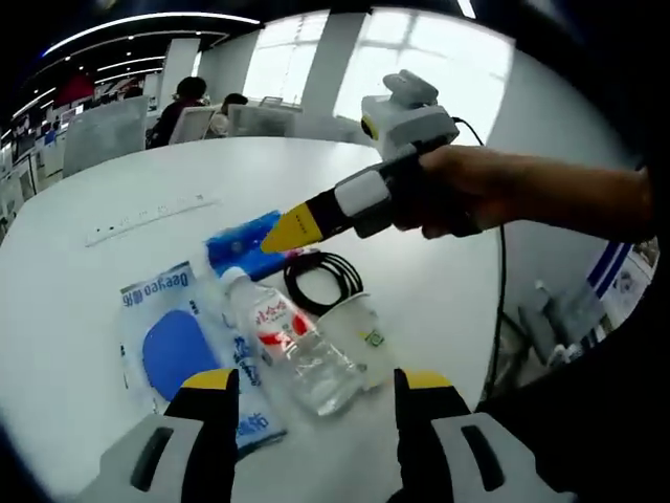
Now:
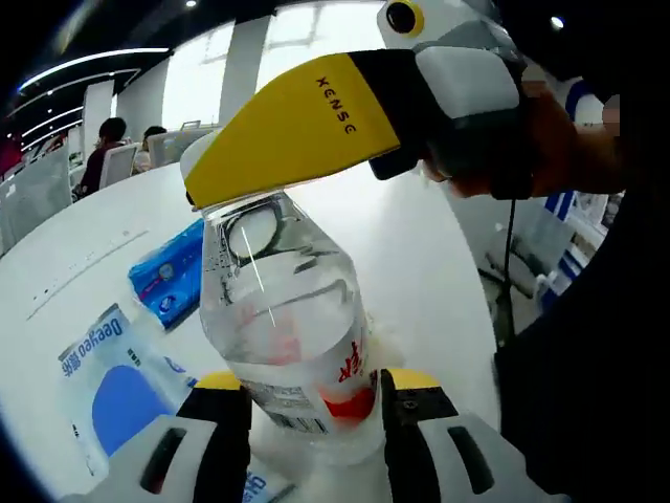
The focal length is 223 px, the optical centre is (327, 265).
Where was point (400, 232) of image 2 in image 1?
[440, 265]
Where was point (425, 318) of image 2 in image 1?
[432, 346]
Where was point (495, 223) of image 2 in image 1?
[536, 280]
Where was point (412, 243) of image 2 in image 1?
[447, 279]
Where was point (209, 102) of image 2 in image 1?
[295, 82]
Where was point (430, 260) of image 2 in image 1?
[456, 299]
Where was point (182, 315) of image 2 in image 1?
hidden
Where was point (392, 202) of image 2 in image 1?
hidden
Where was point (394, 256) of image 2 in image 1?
[426, 286]
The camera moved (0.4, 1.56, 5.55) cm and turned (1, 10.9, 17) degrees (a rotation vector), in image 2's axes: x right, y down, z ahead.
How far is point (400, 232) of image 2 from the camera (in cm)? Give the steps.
In image 1: (440, 265)
Lens distortion: too large to triangulate
Estimated depth ≈ 43.7 cm
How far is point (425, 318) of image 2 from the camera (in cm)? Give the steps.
In image 1: (432, 346)
Lens distortion: too large to triangulate
Estimated depth ≈ 24.5 cm
